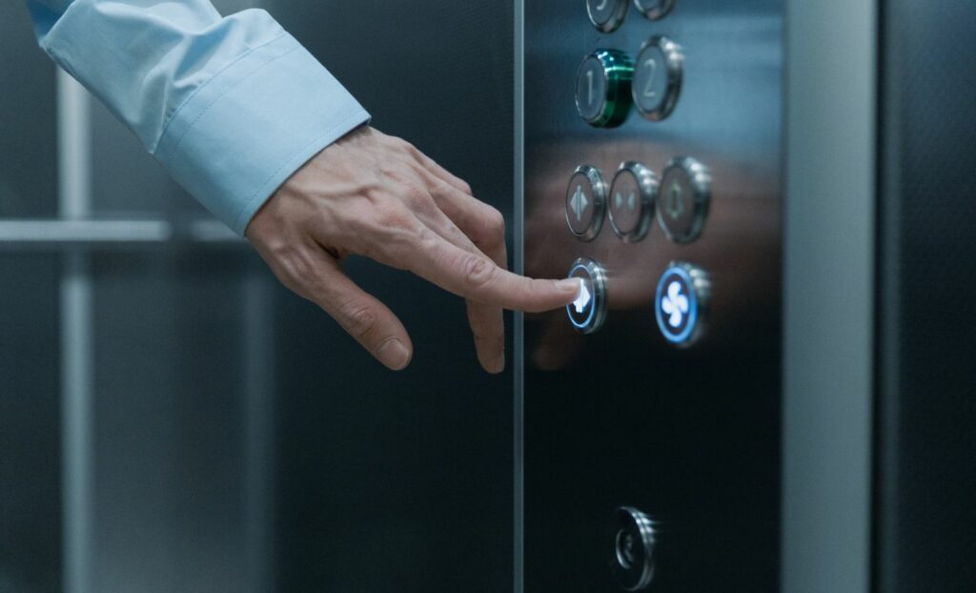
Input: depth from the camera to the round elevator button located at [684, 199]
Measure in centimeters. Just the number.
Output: 65.4
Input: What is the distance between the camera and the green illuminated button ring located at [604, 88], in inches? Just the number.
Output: 27.8
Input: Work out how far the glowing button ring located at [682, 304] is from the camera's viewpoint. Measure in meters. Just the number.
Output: 0.664
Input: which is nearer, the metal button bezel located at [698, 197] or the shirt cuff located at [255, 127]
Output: metal button bezel
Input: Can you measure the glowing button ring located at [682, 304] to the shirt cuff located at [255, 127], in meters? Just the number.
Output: 0.262
